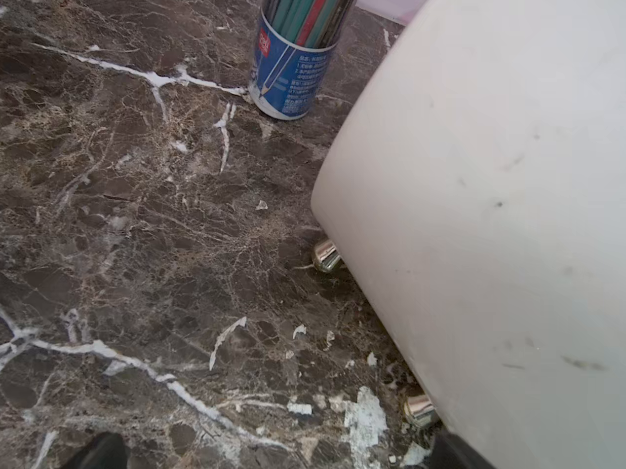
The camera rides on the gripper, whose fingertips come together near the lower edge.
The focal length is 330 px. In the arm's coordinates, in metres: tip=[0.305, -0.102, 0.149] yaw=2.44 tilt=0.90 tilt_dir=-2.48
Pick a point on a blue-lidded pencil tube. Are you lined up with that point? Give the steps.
Blue-lidded pencil tube: pixel (291, 55)
Spot straight below the gripper: (223, 431)
Error right in the picture: about 0.028 m
Error up in the picture: about 0.246 m
Picture right, in the arm's axes = (cos(yaw), sin(yaw)) = (cos(2.44), sin(2.44)) = (-0.764, 0.645)
Picture up, in the arm's axes = (-sin(yaw), cos(yaw)) = (-0.645, -0.764)
Move = error right * picture right + error up * picture up = 0.028 * (-0.764, 0.645) + 0.246 * (-0.645, -0.764) = (-0.180, -0.170) m
Target = tip + move = (0.305, -0.102) + (-0.180, -0.170) = (0.125, -0.272) m
Length of the move = sqrt((-0.180)^2 + (-0.170)^2) = 0.248 m
Lined up (within 0.02 m)? 0.248 >= 0.02, so no
